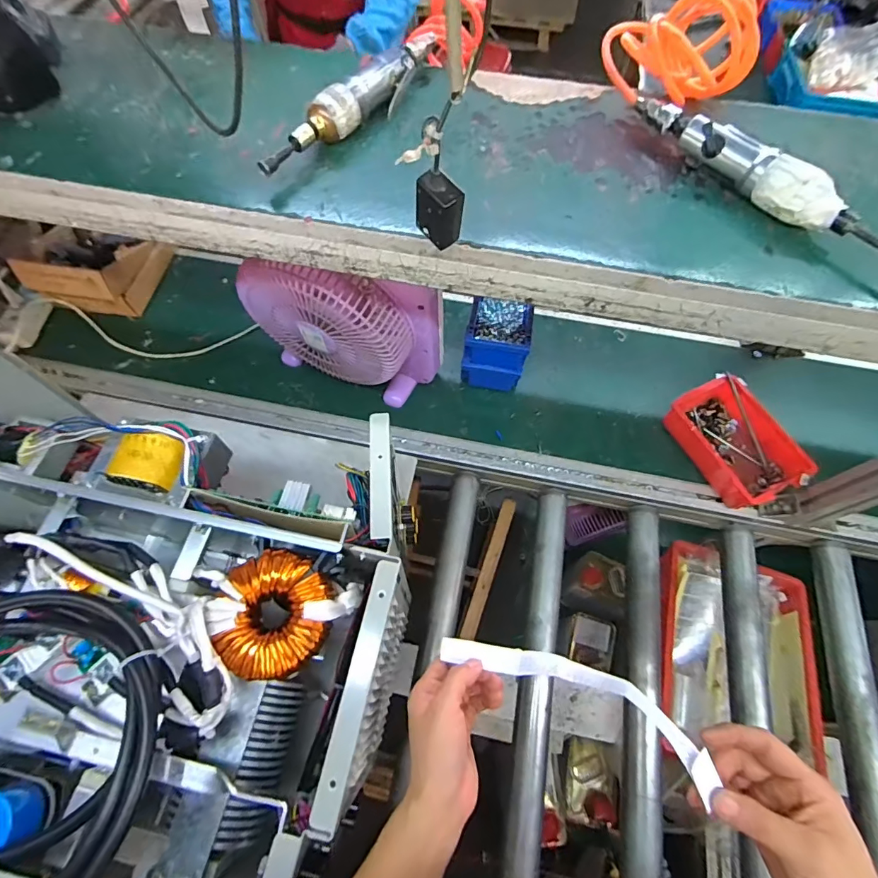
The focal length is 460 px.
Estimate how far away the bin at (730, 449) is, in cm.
75.5
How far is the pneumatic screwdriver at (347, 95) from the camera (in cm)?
48.4
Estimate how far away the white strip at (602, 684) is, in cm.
37.8
